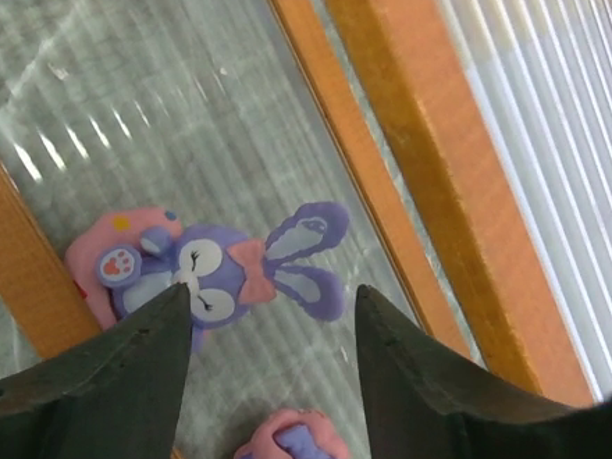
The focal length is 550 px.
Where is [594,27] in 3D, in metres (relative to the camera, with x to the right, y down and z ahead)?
(0.079, -0.055, 0.150)

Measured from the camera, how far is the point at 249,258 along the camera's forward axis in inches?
7.20

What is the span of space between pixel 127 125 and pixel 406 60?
0.537ft

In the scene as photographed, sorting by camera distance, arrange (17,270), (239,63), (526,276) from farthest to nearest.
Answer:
1. (239,63)
2. (17,270)
3. (526,276)

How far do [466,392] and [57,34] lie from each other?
20.3 centimetres

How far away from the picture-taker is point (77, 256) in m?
0.18

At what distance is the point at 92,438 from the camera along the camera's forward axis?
7.9cm

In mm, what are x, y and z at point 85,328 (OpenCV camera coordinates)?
(-72, 33, 177)

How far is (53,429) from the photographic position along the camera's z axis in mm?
66

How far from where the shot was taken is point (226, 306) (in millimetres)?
185

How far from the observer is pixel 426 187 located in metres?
0.09

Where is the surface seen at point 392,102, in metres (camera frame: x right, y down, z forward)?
(0.014, -0.021, 0.090)

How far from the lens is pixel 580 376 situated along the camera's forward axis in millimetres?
112

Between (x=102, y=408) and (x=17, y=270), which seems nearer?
(x=102, y=408)

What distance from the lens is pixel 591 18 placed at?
0.494 ft

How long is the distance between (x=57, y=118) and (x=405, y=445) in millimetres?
180

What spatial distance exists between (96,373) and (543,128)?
10.6 centimetres

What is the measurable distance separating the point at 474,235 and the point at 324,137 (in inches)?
8.03

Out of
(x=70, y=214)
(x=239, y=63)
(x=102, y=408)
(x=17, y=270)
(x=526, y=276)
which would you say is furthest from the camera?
(x=239, y=63)

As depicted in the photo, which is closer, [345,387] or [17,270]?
[17,270]

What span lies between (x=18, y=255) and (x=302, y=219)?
9.1cm

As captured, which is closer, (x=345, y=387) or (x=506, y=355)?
(x=506, y=355)

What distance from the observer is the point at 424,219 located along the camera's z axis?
3.83 inches
